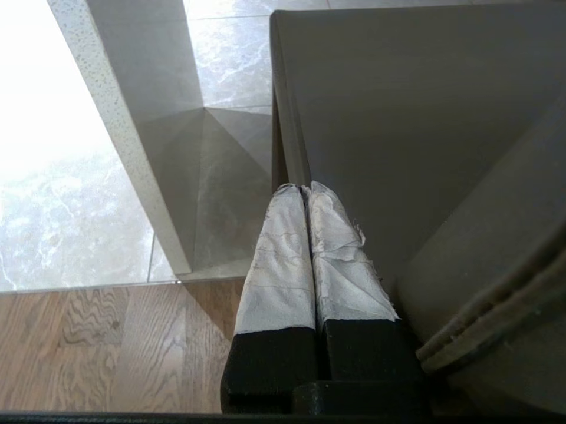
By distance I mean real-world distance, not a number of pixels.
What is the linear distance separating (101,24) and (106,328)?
2.018 ft

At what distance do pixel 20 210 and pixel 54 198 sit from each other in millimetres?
89

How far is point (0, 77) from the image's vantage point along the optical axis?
4.445 ft

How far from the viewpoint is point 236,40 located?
59.32 inches

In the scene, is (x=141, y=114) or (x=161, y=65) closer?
(x=141, y=114)

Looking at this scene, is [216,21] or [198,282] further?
[216,21]

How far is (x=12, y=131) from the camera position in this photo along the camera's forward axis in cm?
117.5

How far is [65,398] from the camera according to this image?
0.71m

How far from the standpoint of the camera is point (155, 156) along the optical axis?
638 millimetres

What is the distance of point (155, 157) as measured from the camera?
63.8cm

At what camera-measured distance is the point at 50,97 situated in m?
1.28

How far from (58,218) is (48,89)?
0.61 m

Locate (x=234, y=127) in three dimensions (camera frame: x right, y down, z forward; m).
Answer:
(-0.153, -0.264, 1.193)

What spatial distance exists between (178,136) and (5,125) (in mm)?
765

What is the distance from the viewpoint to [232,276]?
2.887ft

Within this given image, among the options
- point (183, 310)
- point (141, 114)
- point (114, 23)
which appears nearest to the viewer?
point (114, 23)

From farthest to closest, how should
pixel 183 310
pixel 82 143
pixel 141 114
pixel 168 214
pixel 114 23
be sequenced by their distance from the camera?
pixel 82 143
pixel 183 310
pixel 168 214
pixel 141 114
pixel 114 23

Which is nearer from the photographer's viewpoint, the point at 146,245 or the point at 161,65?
the point at 161,65

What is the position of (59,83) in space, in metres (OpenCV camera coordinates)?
(-0.796, -0.457, 1.330)

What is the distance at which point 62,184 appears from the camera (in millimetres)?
1042

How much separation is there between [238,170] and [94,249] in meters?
0.43

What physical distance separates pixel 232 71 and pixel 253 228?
2.281 feet

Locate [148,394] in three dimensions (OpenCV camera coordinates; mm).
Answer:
(-261, 353, 722)
